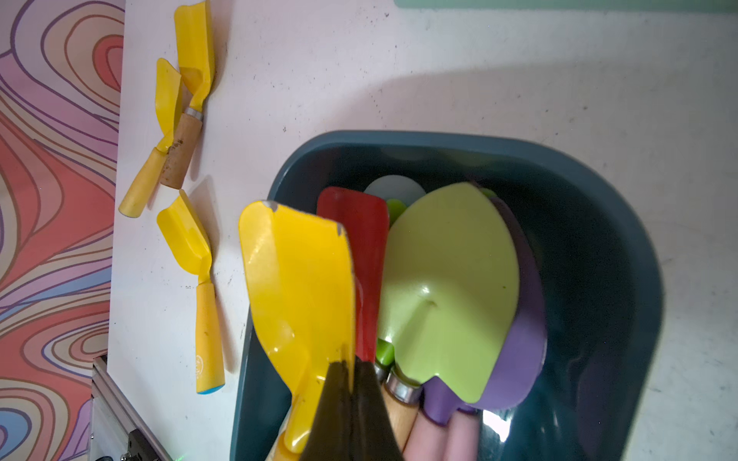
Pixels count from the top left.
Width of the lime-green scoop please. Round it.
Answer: About 6cm across.
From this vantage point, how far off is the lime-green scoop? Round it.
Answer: It's 12cm away.
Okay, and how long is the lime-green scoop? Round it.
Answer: I'd say 9cm.
